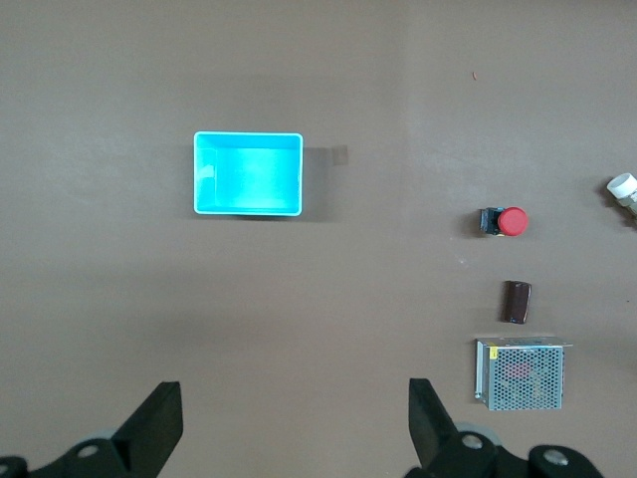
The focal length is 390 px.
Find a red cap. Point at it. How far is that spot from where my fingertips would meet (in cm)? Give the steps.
Where the fingertips would meet: pixel (297, 389), depth ~ 16.4 cm
Red cap: pixel (512, 221), depth ~ 50.5 cm
Ahead = object depth - fingertip depth = 50.5 - 16.4 = 34.1 cm
Right of the fingertips ~ 26.1 cm
Down from the fingertips ~ -9.1 cm
Total distance = sqrt(ahead**2 + right**2 + down**2) = sqrt(34.1**2 + 26.1**2 + (-9.1)**2) = 43.9 cm
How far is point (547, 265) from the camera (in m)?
0.59
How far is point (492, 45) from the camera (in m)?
0.56
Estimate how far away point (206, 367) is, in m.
0.60
